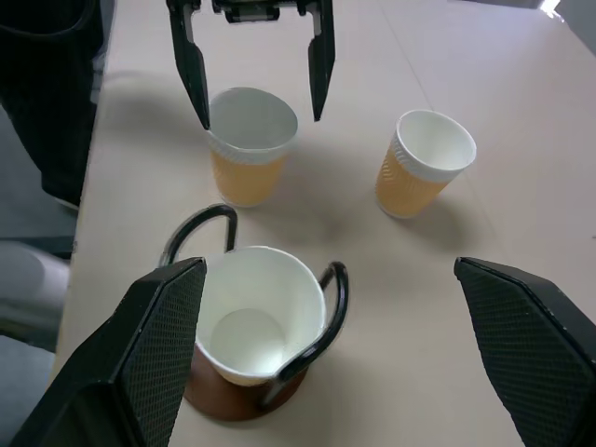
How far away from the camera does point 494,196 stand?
0.411 m

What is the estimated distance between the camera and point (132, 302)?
72mm

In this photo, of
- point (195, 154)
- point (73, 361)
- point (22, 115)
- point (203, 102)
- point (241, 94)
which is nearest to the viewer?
point (73, 361)

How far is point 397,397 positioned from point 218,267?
174 millimetres

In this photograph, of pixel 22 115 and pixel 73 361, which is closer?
pixel 73 361

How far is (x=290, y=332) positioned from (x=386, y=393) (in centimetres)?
9.1

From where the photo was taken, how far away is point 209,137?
279 millimetres

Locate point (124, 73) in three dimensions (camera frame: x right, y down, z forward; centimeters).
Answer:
(-18.7, -16.6, 40.3)

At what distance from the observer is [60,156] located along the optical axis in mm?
918

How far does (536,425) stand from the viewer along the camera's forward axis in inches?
2.72

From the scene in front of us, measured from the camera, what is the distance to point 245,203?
33.3 cm

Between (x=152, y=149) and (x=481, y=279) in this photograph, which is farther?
(x=152, y=149)

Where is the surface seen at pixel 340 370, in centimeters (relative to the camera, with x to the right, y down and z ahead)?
(3.6, 11.2, 28.0)

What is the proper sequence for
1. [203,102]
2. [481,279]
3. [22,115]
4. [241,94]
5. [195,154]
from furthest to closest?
[22,115]
[195,154]
[241,94]
[203,102]
[481,279]

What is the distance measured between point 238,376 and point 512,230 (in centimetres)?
33.7

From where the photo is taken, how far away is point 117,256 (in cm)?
29.6

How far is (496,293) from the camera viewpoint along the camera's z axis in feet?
0.274

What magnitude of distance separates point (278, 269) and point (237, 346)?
7.6 cm

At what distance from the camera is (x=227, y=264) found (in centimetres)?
21.5

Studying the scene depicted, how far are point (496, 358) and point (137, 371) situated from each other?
0.076m

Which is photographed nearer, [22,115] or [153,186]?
[153,186]

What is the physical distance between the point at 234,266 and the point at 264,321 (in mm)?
72

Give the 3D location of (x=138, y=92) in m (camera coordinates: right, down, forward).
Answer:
(-0.166, -0.140, 0.392)
